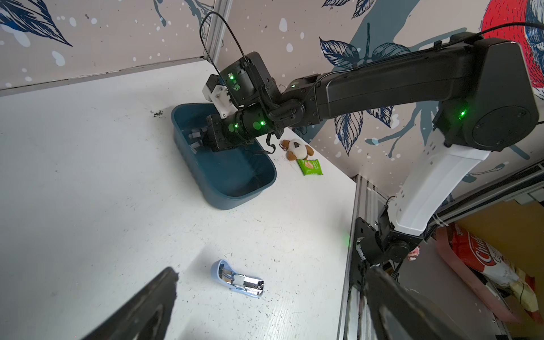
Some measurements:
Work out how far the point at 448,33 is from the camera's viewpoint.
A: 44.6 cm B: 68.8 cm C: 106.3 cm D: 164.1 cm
A
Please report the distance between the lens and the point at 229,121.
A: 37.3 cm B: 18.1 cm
A
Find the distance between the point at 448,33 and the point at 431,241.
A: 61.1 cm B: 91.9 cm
A
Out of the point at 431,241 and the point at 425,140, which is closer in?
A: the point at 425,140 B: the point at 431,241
A
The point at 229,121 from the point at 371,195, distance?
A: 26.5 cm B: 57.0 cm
B
